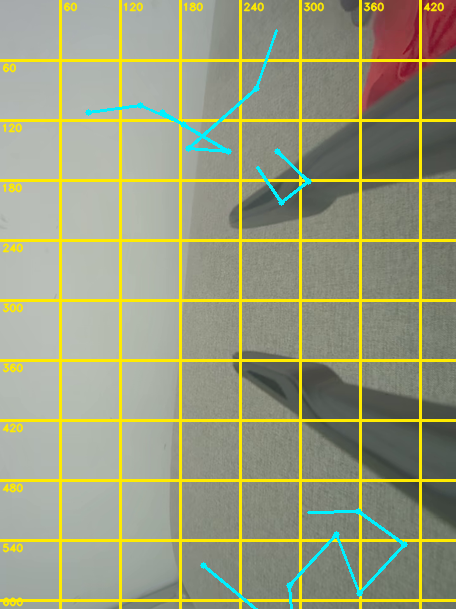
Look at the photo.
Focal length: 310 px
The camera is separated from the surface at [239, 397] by 32cm.
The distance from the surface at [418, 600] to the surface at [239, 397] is 19cm.
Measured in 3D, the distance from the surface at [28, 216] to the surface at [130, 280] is 20cm.
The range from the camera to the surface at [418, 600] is 19cm.
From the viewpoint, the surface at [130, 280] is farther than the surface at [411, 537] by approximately 39cm.
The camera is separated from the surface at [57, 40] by 48cm.
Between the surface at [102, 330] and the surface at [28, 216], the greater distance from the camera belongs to the surface at [102, 330].
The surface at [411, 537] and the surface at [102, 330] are 50cm apart.
